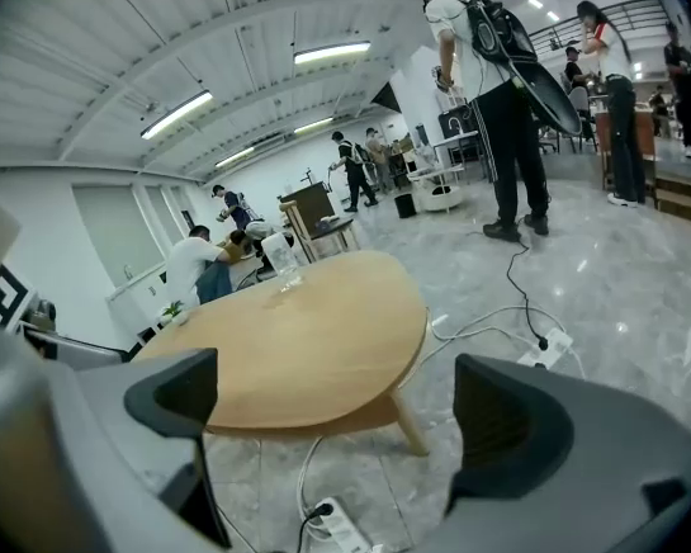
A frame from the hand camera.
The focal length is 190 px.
Prompt: How far does the surface at (178, 227) lie from the point of view of this shot? In feet, please. Round it. Write numbers in words.
Response: Eleven feet.

Prompt: The surface at (382, 102) — depth? In feet, please. Round it. Write numbers in words.
Response: Thirteen feet.

Prompt: Is the camera more than 34 feet away from the surface at (269, 173)?
Response: Nope.

Prompt: Report the depth value at the surface at (401, 161). In feet, please. Round it. Write numbers in words.
Response: Fourteen feet.

Prompt: From the surface at (393, 353), how far is the surface at (178, 227)? In feet, please. Round it. Write numbers in words.
Response: Seventeen feet.

Prompt: So how far away from us is the surface at (457, 272) in this picture? In feet, please. Round it. Write numbers in words.
Response: Three feet.

Prompt: Which is farther from the spot the photo was taken from, the surface at (393, 353) or the surface at (312, 293)?
Response: The surface at (312, 293).

Prompt: Kindly provide the distance between the surface at (401, 161) and the surface at (312, 293). In feet, please. Round it. Write numbers in words.
Response: Sixteen feet.

